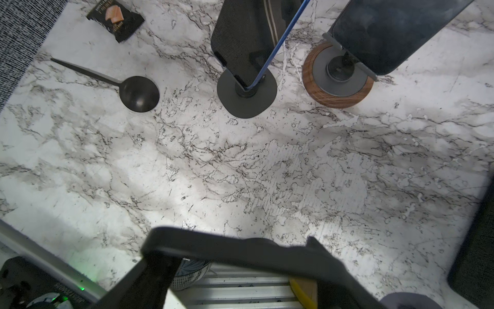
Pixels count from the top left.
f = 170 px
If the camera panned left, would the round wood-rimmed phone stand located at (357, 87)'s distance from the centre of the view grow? yes
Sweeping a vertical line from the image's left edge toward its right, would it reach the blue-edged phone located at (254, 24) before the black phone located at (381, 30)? yes
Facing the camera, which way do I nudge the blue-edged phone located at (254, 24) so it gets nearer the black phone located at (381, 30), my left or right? left
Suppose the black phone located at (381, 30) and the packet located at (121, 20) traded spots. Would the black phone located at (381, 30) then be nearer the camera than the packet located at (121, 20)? no
